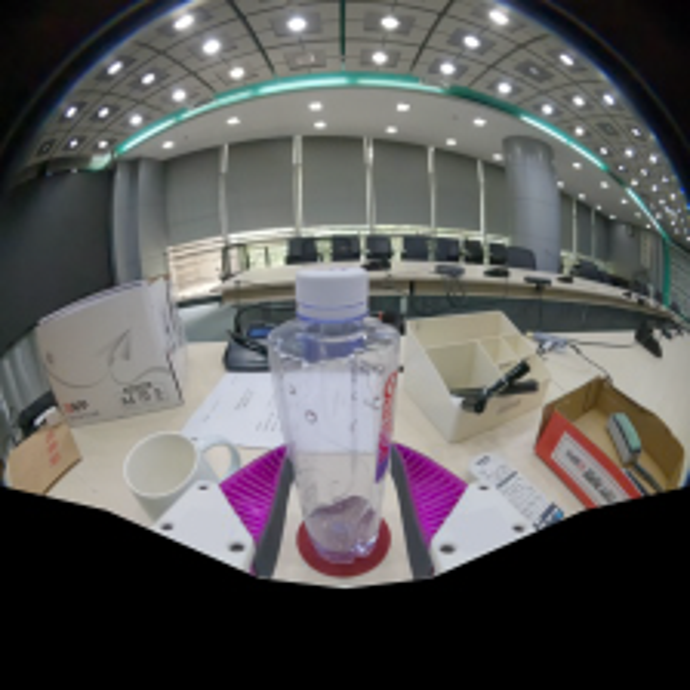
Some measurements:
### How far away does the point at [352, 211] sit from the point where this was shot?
463.2 centimeters

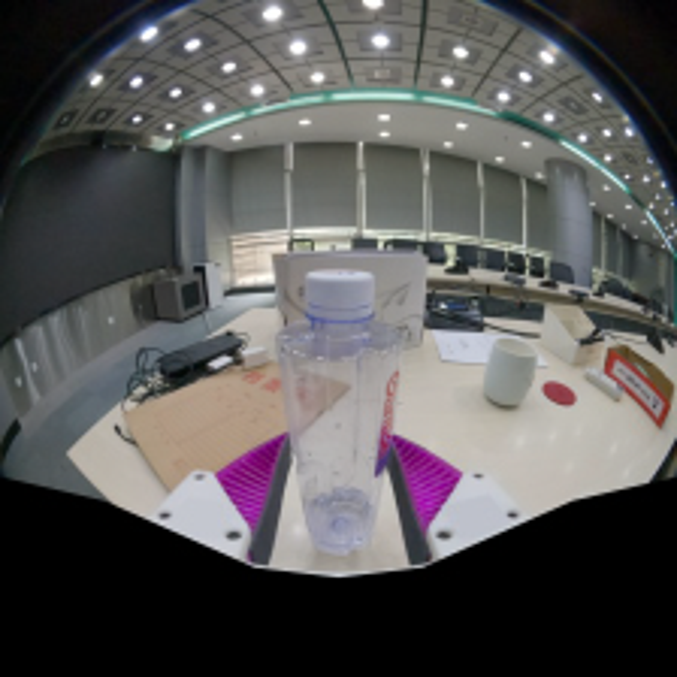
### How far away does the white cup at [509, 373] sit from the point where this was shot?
35.1 centimeters

